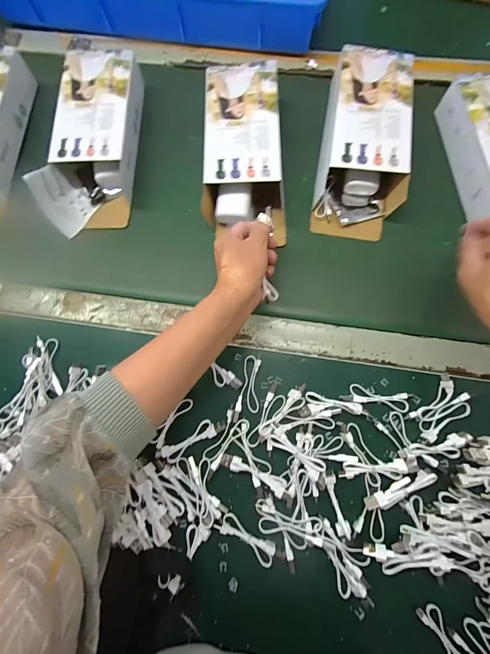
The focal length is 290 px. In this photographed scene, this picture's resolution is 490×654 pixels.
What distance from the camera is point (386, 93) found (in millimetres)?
386

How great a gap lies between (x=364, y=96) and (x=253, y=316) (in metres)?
0.325

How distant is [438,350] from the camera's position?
1.166 feet

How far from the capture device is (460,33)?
472mm

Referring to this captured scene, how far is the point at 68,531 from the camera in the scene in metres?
0.191

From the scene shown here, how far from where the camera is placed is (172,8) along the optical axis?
0.476 meters

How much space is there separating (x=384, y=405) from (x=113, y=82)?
0.549 metres

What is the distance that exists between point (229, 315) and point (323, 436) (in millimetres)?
175

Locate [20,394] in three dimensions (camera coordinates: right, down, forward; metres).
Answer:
(-0.258, 0.077, 0.337)

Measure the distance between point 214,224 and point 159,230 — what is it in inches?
3.95

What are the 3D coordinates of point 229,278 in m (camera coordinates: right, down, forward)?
(-0.015, -0.048, 0.286)

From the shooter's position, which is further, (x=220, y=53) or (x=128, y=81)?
(x=220, y=53)

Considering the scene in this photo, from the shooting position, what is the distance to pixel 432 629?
286mm

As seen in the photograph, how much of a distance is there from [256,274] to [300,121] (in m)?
0.316

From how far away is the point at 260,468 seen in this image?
323 mm

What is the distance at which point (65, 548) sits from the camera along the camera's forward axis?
18.4 centimetres

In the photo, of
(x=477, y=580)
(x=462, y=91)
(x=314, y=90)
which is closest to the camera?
(x=477, y=580)

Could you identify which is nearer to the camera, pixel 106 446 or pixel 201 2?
pixel 106 446

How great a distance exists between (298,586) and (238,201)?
462mm

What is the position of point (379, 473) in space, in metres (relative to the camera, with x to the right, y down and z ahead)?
(0.144, 0.157, 0.316)

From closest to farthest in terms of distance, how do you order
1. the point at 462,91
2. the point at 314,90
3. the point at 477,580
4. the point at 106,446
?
the point at 106,446
the point at 477,580
the point at 462,91
the point at 314,90

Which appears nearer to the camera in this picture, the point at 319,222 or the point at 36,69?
the point at 319,222

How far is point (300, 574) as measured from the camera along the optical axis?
32.7 cm
